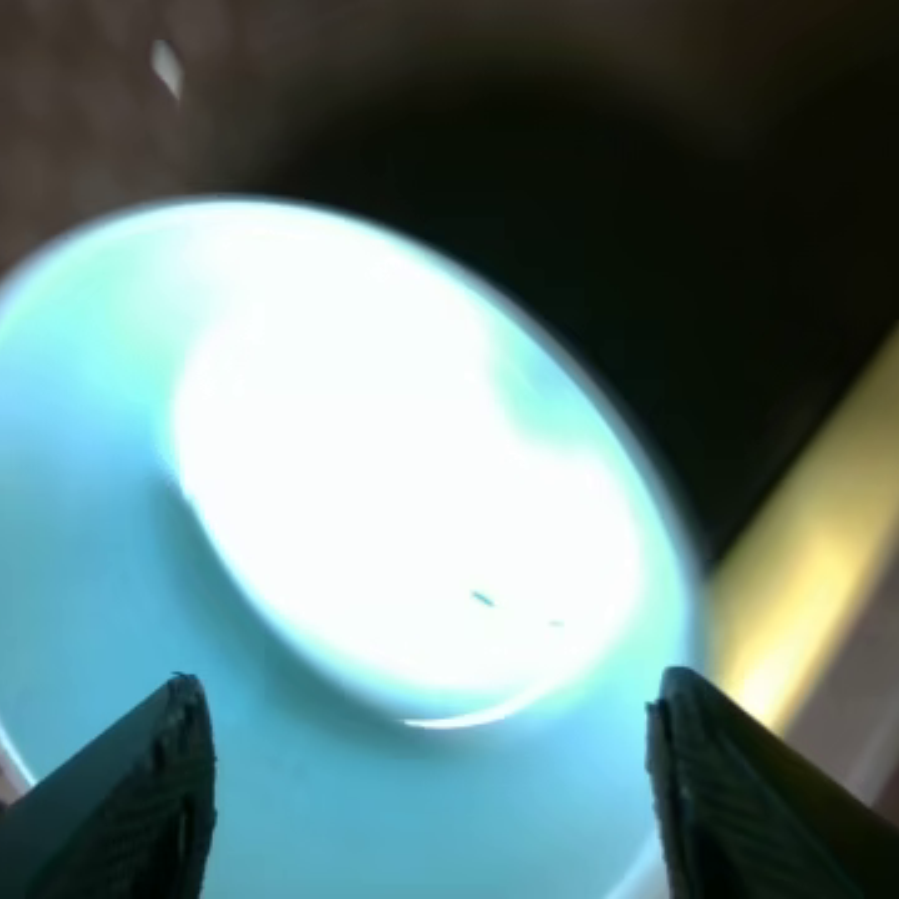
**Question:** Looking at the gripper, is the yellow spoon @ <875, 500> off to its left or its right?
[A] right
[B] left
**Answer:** [A]

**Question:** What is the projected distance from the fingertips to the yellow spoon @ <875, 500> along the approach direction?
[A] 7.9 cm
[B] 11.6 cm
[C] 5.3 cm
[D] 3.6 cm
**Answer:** [D]

